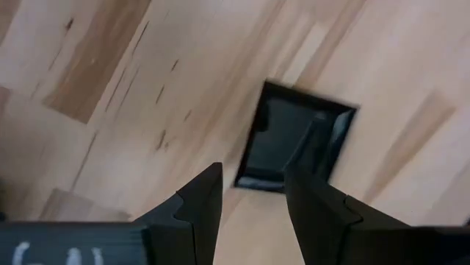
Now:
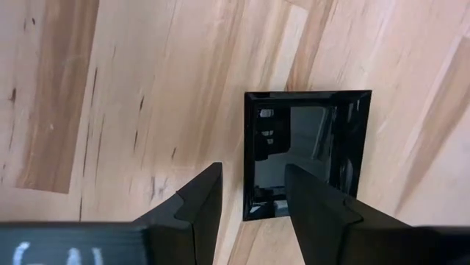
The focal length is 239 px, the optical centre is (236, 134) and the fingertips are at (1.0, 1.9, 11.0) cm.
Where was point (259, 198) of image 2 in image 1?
[250, 174]
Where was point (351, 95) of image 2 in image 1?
[341, 108]
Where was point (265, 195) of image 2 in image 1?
[256, 173]
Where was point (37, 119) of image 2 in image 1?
[83, 50]
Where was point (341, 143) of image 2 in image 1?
[322, 146]
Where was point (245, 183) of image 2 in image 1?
[242, 160]
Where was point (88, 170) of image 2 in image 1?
[111, 108]
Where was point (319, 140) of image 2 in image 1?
[304, 137]
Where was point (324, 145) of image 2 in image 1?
[310, 141]
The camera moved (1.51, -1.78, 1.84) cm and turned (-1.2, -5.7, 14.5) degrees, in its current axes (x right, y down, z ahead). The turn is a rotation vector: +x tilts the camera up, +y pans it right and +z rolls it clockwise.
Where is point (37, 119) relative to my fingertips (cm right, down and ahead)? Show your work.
Match in image 1: (83, 50)
Lens distortion: small
With the camera's turn undone = (83, 50) rotated by (1.2, 5.7, -14.5) degrees = (98, 86)
Disparity in x = 98 - 37 = 61 px
Pixels from centre = 98 - 236 = -138 px
Depth = (focal length * move right - pixels from centre * move ahead) / disparity = (239 * 1.51 - (-138) * 1.84) / 61 = (360.89 - (-253.92)) / 61 = 614.81 / 61 = 10.1 cm
Right of the camera ~ -8.6 cm
Down from the camera ~ -0.6 cm
From the fingertips = (right, down, depth) - fingertips = (-8.6, -0.6, 10.1) - (1.0, 1.9, 11.0) = (-9.6, -2.5, -0.9) cm
Between the fingers? no
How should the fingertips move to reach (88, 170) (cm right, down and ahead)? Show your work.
Match in image 1: (111, 108)
Lens distortion: small
With the camera's turn undone = (111, 108) rotated by (1.2, 5.7, -14.5) degrees = (137, 132)
Disparity in x = 137 - 88 = 49 px
Pixels from centre = 137 - 236 = -99 px
Depth = (focal length * move right - pixels from centre * move ahead) / disparity = (239 * 1.51 - (-99) * 1.84) / 49 = (360.89 - (-182.16)) / 49 = 543.05 / 49 = 11.1 cm
Right of the camera = (x - centre x) * depth / focal length = (88 - 236) * 11.1 / 239 = -6.9 cm
Down from the camera = (y - centre y) * depth / focal length = (170 - 134) * 11.1 / 239 = 1.7 cm
From the fingertips = (right, down, depth) - fingertips = (-6.9, 1.7, 11.1) - (1.0, 1.9, 11.0) = (-7.9, -0.2, 0.1) cm
Between the fingers? no
